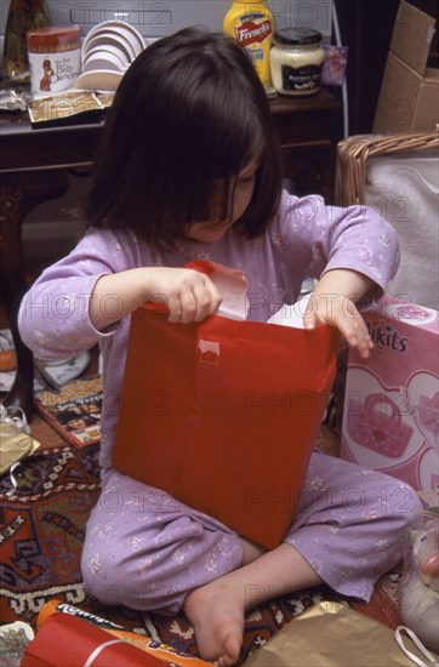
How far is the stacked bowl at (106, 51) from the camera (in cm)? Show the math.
Edges: (111, 20), (111, 91)
True span ≈ 11.0 cm
Span in the image = 91 - 20 = 71 px
Focal length ≈ 1630 px
Depth = focal length · true span / span in the image = 1630 · 11.0 / 71 = 252.5 cm
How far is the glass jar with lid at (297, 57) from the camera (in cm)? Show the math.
Edges: (297, 27), (297, 95)
True span ≈ 10.4 cm
Span in the image = 95 - 27 = 68 px
Depth = focal length · true span / span in the image = 1630 · 10.4 / 68 = 249.3 cm
